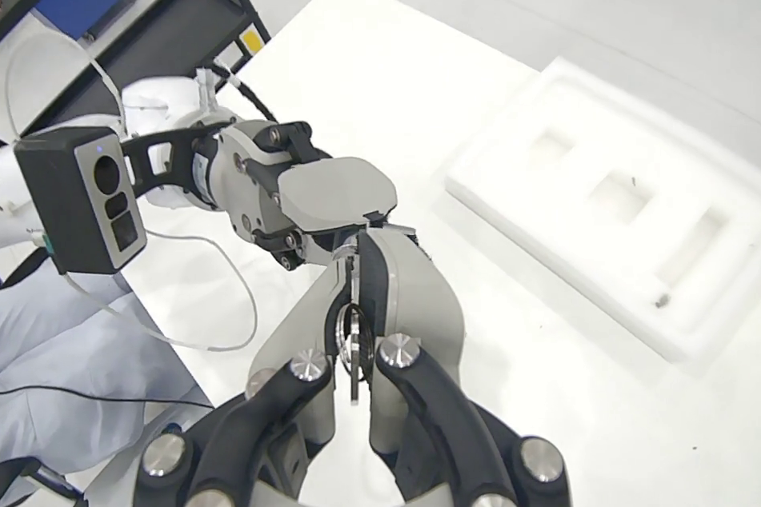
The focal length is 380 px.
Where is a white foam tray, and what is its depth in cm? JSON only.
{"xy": [661, 225], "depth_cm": 37.9}
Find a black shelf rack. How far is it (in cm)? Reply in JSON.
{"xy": [195, 19], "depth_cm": 103.9}
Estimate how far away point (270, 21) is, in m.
1.542
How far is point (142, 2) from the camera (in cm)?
176.6
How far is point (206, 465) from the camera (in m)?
0.065
